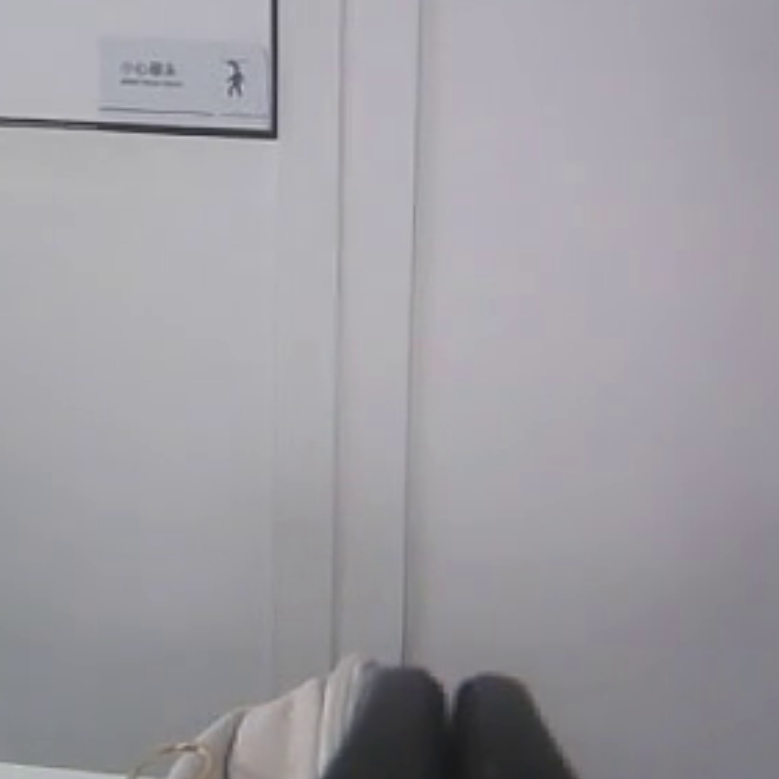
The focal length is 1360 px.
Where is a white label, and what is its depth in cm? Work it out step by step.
Position in the image: (159, 81)
Edges: (102, 79), (271, 87)
Apparent size = √((271 - 102)² + (87 - 79)²) = 169 px
Actual size ≈ 14.7 cm
Depth = focal length · actual size / apparent size = 1360 · 14.7 / 169 = 118.3 cm
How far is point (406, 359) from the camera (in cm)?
117.3
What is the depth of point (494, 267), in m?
1.141
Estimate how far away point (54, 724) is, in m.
1.332
